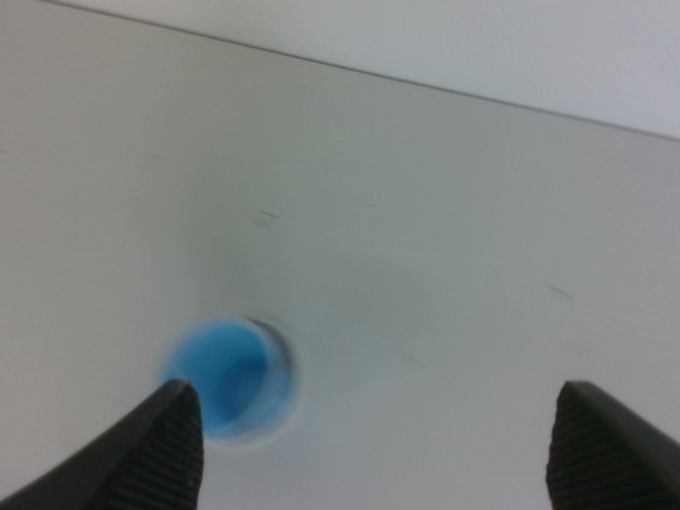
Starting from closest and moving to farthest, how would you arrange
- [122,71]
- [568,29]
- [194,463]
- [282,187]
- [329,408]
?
[194,463] < [568,29] < [329,408] < [282,187] < [122,71]

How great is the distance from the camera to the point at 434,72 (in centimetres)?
47.4

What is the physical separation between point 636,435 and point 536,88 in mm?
399

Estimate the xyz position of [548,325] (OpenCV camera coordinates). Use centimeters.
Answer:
(13.9, 4.7, 42.7)

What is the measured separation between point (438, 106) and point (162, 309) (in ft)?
0.822

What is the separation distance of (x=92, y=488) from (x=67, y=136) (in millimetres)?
493

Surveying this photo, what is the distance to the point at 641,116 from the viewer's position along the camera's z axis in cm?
44.4

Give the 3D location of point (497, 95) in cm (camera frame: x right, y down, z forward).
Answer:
(11.7, -11.8, 47.3)

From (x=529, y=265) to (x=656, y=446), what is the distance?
359mm

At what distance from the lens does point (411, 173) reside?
0.463 m

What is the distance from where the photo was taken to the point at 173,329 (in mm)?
459

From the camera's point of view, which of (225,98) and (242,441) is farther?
(225,98)

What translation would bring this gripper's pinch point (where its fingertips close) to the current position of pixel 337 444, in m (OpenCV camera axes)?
(-0.008, 0.093, 0.304)

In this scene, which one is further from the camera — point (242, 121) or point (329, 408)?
point (242, 121)

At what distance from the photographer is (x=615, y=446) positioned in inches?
3.67

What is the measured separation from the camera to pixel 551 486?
0.118 meters

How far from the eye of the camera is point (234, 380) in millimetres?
434

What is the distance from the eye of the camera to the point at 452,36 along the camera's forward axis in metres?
0.429

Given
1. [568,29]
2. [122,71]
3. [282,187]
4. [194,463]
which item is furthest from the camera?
[122,71]

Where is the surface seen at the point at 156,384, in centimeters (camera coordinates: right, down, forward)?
(-12.8, 9.1, 45.0)

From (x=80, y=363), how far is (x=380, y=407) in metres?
0.219

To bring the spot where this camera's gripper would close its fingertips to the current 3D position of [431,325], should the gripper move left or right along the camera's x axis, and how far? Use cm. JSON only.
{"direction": "right", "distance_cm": 5.5}

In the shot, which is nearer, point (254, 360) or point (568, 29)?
point (568, 29)

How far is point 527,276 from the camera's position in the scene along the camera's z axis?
0.437m

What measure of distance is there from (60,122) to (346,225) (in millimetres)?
255

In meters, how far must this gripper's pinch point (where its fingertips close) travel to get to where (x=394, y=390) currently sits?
0.315

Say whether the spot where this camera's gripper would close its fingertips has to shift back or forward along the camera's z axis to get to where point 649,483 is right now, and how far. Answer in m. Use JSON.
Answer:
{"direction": "back", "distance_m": 0.034}
